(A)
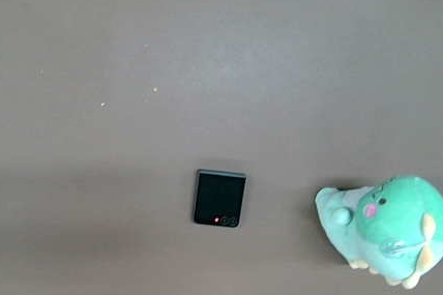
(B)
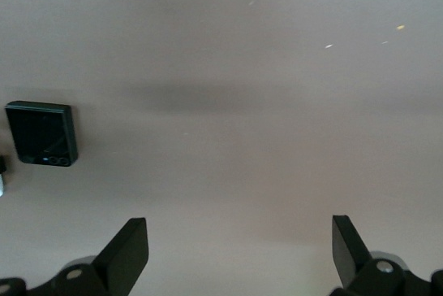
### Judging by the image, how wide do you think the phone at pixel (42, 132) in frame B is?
8 cm

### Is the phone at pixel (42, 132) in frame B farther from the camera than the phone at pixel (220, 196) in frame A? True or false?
false

